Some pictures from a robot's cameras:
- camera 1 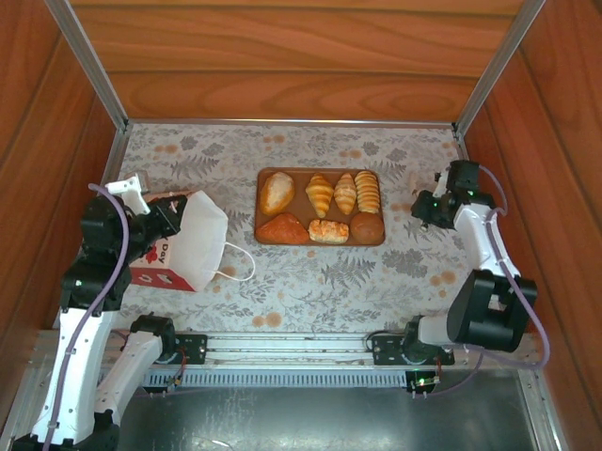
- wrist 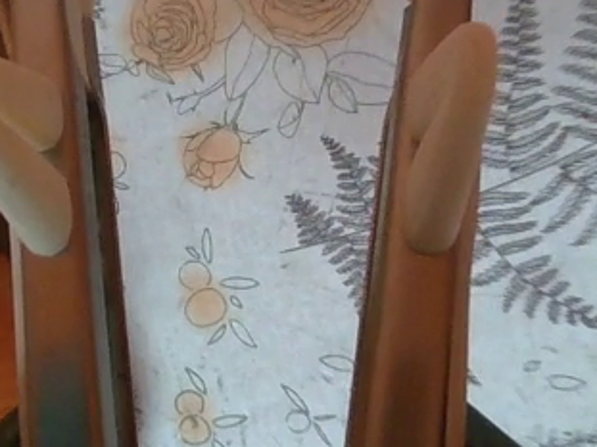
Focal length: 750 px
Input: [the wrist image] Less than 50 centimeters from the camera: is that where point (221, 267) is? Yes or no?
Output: yes
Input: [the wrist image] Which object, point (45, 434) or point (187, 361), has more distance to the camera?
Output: point (187, 361)
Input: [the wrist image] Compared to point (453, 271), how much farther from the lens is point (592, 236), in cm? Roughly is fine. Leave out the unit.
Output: 12
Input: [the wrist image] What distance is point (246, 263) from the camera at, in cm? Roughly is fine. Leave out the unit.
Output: 22
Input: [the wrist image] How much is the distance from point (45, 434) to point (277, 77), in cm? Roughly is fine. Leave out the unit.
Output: 15
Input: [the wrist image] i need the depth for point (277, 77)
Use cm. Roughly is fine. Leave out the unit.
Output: 21
